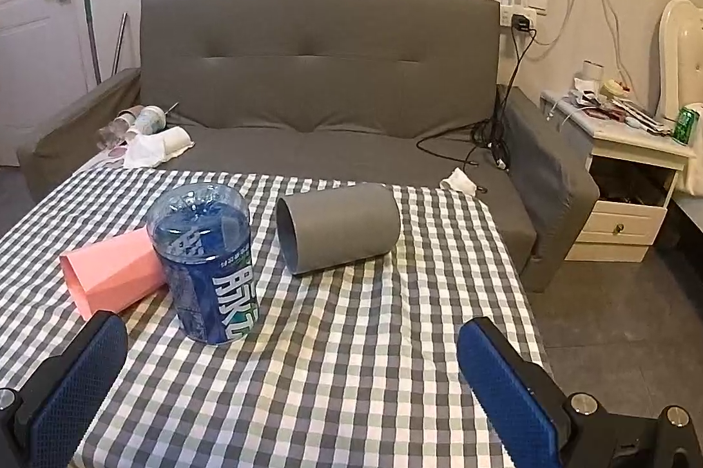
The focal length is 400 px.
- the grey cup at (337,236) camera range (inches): 13.1
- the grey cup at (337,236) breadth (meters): 0.068
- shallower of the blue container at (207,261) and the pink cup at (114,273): blue container
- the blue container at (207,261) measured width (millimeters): 62
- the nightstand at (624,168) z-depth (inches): 39.3
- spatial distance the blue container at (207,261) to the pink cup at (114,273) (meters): 0.097
